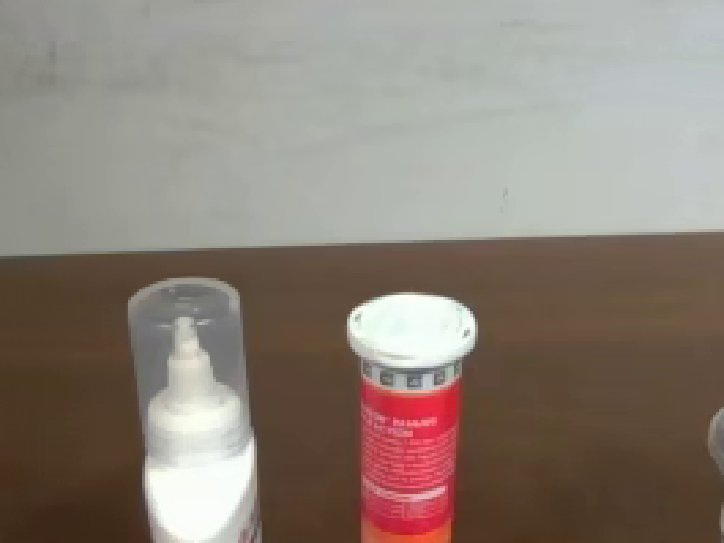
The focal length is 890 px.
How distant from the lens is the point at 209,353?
0.24m

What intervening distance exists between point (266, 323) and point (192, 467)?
0.966 ft

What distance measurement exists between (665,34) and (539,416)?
287 mm

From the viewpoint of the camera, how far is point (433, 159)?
2.010 ft

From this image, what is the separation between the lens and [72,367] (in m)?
0.48

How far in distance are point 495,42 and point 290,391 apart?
270 mm

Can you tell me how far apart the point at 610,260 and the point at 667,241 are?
56mm

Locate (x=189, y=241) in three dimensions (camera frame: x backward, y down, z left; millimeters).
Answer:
(-626, -20, 122)

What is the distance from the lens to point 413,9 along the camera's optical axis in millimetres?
572

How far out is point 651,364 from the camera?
0.48 meters

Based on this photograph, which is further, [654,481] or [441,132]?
[441,132]

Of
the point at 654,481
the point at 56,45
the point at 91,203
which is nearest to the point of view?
the point at 654,481

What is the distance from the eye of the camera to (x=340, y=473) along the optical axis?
1.309 feet

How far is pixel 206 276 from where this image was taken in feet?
1.94

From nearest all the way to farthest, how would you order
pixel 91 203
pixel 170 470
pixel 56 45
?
pixel 170 470 → pixel 56 45 → pixel 91 203

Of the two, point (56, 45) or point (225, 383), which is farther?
point (56, 45)

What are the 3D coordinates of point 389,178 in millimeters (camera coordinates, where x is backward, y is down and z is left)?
(-616, -62, -18)

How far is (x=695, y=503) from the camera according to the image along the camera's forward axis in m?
0.38

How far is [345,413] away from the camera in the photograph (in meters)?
0.44

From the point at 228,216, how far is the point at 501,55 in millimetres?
210

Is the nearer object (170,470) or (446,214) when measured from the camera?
(170,470)

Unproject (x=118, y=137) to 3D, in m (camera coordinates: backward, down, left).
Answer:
(-0.593, -0.088, 0.162)

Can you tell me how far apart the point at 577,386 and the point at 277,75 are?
0.28 m
